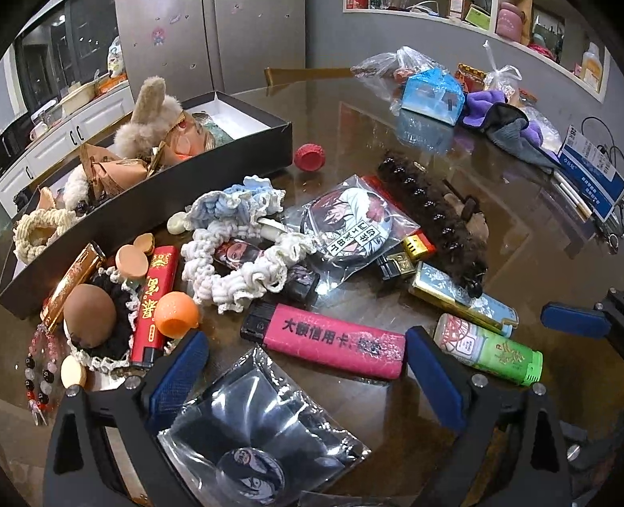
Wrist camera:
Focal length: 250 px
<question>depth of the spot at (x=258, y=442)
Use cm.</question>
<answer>8.1 cm.</answer>
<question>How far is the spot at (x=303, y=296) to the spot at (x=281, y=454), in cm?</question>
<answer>7.8 cm.</answer>
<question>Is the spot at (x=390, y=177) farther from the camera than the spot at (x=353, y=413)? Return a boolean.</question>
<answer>True</answer>
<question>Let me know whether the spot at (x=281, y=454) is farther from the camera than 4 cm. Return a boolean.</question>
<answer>True</answer>
